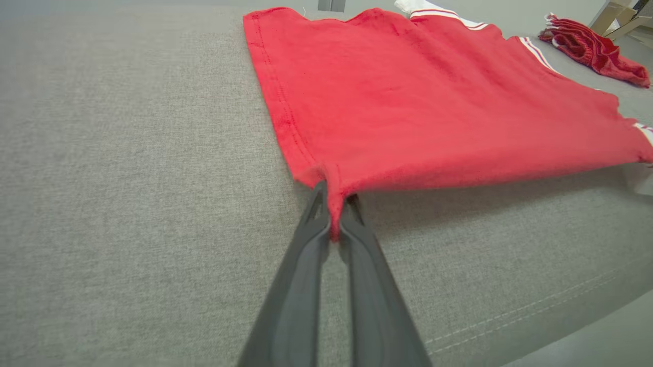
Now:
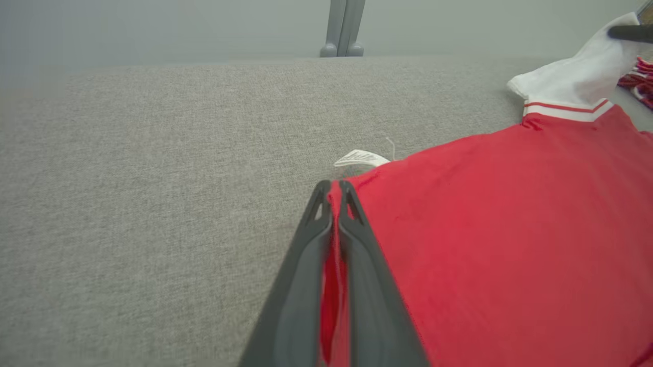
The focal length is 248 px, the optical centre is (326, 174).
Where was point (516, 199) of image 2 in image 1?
[395, 56]
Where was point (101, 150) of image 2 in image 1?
[151, 21]
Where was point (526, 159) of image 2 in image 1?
[414, 46]
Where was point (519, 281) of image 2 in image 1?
[376, 76]
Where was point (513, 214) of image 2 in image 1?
[389, 60]
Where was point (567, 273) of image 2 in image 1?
[412, 81]
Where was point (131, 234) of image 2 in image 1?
[164, 44]
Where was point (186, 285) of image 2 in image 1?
[189, 58]
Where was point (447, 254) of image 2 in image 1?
[336, 64]
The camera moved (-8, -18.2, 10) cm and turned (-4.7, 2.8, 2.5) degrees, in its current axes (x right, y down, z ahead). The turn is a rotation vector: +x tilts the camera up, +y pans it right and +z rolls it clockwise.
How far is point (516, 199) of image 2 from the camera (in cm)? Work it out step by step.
Same point in image 1: (395, 56)
Lens distortion: small
Corrected for the turn = (395, 56) rotated by (4.7, -2.8, -2.5) degrees = (379, 29)
Parallax in y = 29 - 199 = -170 px
Pixels from centre = 29 - 174 = -145 px
Depth = (focal length · move down - pixels from centre · move ahead) / parallax = (248 · (-18.2) - (-145) · 10) / (-170) = (-4513.6 - (-1450)) / (-170) = -3063.6 / (-170) = 18.0 cm
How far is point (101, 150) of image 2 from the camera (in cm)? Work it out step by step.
Same point in image 1: (151, 21)
Lens distortion: too large to triangulate
Estimated depth ≈ 16.4 cm
